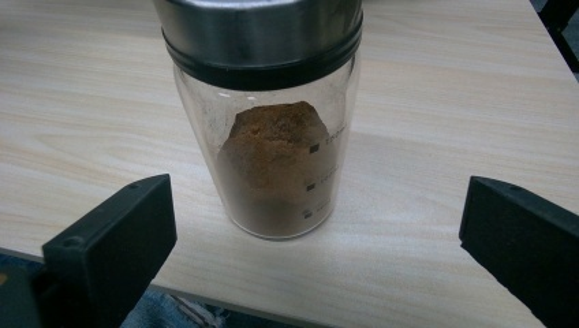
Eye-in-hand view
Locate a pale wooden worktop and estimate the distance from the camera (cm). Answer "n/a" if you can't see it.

column 443, row 89, 20.3 cm

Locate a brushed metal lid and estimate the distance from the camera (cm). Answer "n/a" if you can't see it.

column 257, row 28, 5.8 cm

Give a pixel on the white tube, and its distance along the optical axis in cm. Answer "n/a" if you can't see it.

n/a

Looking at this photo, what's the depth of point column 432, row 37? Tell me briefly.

Maybe 24.5 cm.

